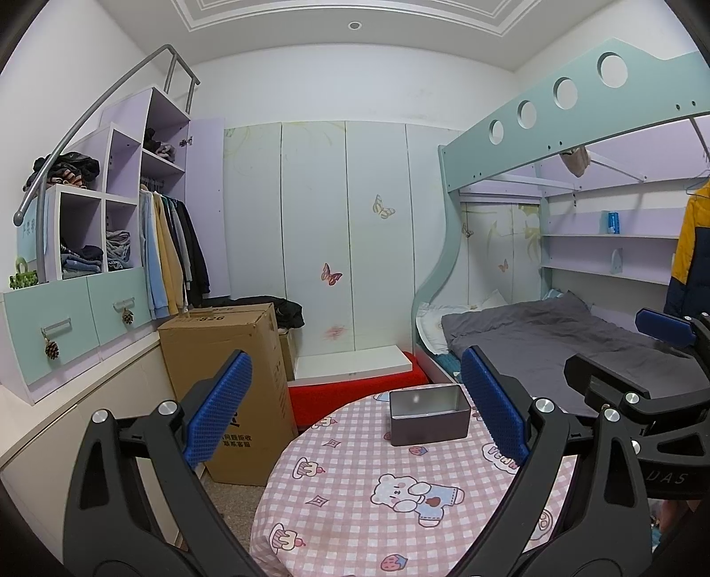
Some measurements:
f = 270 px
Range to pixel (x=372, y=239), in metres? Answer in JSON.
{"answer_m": 1.63}

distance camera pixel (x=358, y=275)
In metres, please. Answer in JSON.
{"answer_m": 1.65}

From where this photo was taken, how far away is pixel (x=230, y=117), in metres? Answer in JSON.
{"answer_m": 1.43}

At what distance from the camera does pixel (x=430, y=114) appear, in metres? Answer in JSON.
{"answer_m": 1.63}

